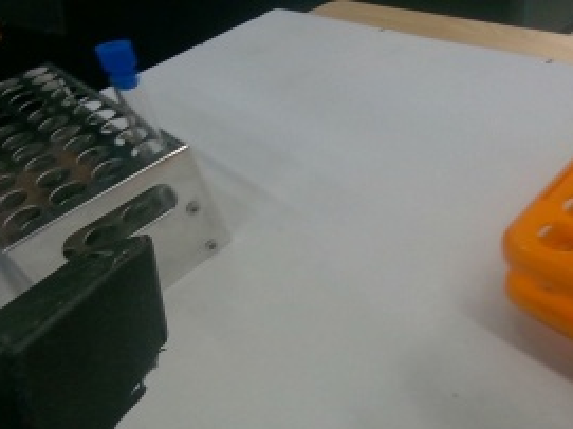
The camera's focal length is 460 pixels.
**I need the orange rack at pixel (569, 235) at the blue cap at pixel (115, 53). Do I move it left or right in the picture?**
Left

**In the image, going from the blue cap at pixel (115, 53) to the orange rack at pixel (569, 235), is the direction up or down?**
Down

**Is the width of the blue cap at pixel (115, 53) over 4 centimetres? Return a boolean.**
False

